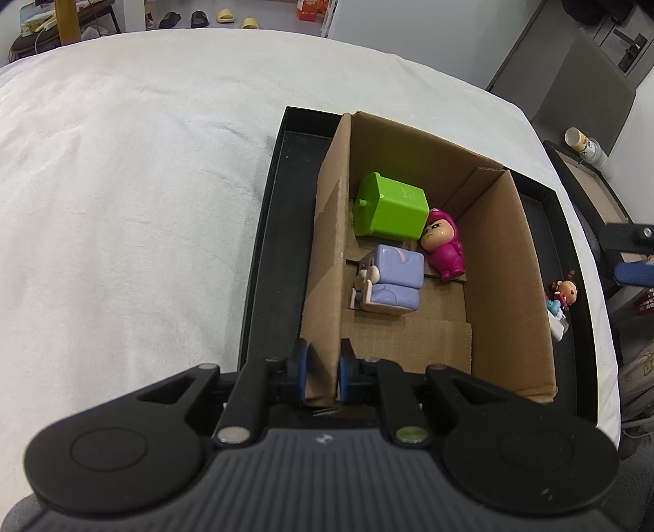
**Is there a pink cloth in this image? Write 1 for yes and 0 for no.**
0

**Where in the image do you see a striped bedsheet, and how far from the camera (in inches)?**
I can't tell, because I don't see any striped bedsheet.

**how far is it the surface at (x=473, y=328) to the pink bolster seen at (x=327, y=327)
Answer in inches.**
I can't see the pink bolster here.

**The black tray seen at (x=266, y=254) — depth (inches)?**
The black tray seen at (x=266, y=254) sits about 9.9 inches away.

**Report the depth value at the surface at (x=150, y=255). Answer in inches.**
About 9.0 inches from the camera.

